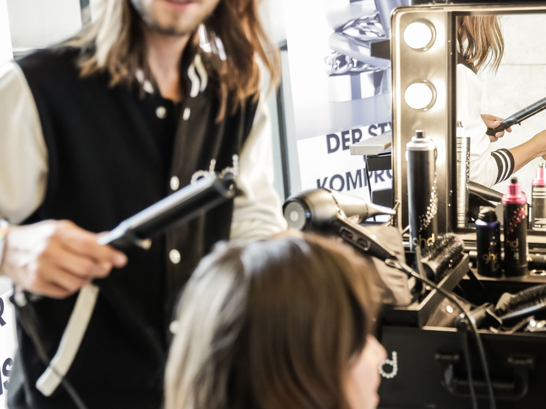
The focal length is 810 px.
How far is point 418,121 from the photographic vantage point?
5.05 ft

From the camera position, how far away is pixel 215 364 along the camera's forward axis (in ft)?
2.37

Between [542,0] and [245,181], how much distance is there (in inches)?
27.6

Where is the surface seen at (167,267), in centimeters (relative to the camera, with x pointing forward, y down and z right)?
(99, 8, -13)

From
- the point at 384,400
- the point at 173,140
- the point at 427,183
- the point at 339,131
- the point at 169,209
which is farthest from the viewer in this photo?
the point at 339,131

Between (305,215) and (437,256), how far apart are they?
235 millimetres

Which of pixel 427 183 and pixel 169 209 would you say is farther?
pixel 427 183

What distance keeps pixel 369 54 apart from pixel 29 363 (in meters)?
2.32

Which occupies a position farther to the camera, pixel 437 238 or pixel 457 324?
pixel 437 238

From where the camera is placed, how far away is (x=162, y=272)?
3.28 feet

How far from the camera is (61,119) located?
94 centimetres

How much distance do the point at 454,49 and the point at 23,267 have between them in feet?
3.17

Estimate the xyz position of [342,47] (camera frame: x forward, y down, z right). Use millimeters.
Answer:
(3094, -601, 266)

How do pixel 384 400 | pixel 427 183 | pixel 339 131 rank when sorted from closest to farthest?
pixel 384 400, pixel 427 183, pixel 339 131

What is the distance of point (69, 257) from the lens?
79cm

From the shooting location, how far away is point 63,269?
0.79 meters

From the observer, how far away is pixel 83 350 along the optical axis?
965 mm

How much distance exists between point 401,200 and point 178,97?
0.63 metres

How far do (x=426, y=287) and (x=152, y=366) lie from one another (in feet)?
1.47

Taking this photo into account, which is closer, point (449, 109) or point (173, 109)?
point (173, 109)

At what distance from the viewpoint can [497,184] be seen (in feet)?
4.90

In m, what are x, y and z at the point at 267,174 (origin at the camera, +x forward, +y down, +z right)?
(1.14, -0.04, -0.01)

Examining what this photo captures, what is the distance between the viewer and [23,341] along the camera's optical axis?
975 mm
